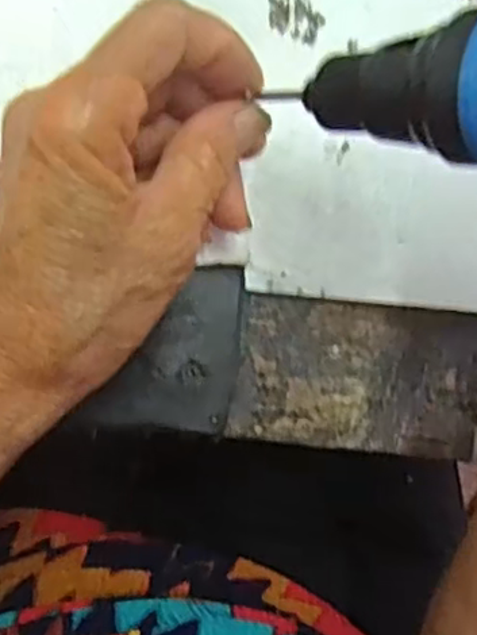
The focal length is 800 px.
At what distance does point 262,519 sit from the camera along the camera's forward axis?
38.0 centimetres

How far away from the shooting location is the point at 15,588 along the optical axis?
0.306 meters

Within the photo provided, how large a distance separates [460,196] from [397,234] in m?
0.024

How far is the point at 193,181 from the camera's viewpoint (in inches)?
8.57

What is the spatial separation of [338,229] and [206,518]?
0.160 m

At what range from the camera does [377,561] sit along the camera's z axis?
374mm

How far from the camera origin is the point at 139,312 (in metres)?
0.209

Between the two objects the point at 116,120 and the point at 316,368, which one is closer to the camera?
the point at 116,120

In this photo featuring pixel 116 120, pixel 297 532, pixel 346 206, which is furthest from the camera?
pixel 297 532

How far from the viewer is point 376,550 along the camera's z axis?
1.238 feet

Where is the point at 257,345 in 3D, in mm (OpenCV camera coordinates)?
(6, 10, 283)

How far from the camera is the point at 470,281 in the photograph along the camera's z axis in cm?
29.0

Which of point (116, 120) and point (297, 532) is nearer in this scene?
point (116, 120)

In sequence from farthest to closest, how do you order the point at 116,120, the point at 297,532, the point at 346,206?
the point at 297,532
the point at 346,206
the point at 116,120

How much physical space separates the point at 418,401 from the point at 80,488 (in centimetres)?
15.9

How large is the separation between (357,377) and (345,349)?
0.011 meters

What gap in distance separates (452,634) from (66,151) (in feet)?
0.632

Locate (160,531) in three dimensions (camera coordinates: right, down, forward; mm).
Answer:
(-37, 100, 366)

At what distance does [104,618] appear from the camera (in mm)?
288

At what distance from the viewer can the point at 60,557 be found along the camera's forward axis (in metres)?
0.328

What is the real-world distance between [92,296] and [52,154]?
0.036 m

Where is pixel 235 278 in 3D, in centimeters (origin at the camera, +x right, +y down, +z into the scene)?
(-0.2, -1.2, 27.0)
